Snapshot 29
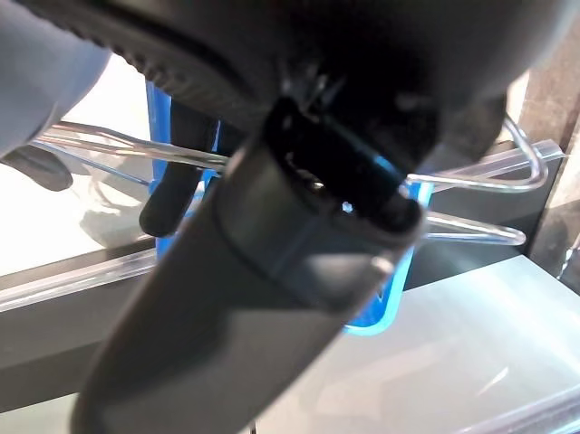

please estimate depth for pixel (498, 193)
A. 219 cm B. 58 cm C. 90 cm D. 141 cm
B.
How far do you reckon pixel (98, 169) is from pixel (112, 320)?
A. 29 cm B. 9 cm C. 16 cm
A.
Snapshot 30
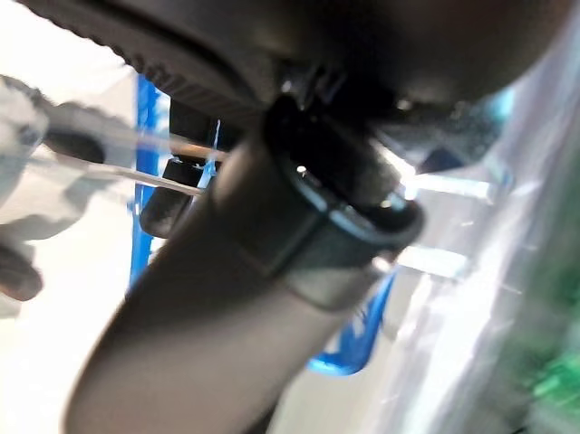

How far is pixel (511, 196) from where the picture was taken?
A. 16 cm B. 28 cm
A.
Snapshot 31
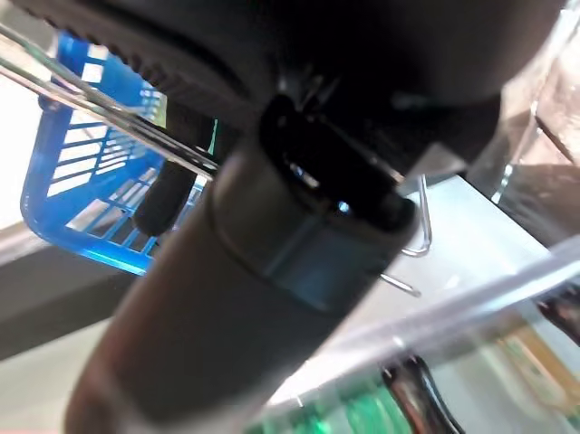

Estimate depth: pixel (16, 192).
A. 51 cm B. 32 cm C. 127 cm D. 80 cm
A.
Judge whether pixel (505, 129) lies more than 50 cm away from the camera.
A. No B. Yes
B.
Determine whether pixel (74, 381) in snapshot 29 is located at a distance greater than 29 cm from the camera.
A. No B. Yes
B.
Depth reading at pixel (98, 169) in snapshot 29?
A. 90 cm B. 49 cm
B.
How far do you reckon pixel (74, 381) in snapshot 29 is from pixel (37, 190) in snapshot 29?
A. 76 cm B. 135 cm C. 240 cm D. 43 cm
D.
